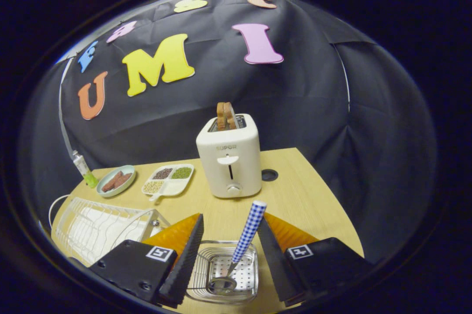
Taking the dish rack near [213, 261] as the fixed target, in which direction, right or left, must the plate near [127, 169] travel within the frame?
Answer: Right.
In the frame, is the plate near [127, 169] to the right or to the left of the white toaster?
Answer: Left.
Relative to the photo, should the white toaster be pushed down or up so it arrives at the dish rack near [213, 261]?
Answer: Down.
If the robot picked up the dish rack near [213, 261] and carried it over to the plate near [127, 169], would it move up or down in the image?
Answer: Up.
Is the width of the white toaster under 2 in? Yes or no?
Answer: No.
To reach where the dish rack near [213, 261] sits, must the plate near [127, 169] move closer to the camera or farther from the camera?
Answer: Closer.
